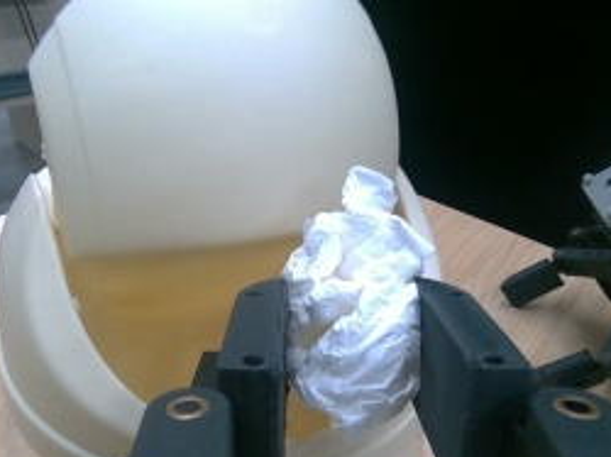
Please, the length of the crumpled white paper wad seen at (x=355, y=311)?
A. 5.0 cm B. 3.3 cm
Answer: A
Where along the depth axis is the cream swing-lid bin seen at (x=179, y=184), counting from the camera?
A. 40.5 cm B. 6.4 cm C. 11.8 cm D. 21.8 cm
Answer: C
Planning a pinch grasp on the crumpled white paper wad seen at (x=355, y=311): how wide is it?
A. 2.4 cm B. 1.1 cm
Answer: A
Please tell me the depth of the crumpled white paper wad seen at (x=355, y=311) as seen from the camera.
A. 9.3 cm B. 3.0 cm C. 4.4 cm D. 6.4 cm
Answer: A
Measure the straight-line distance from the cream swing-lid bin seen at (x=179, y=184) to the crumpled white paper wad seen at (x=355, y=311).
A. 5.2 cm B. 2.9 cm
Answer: A
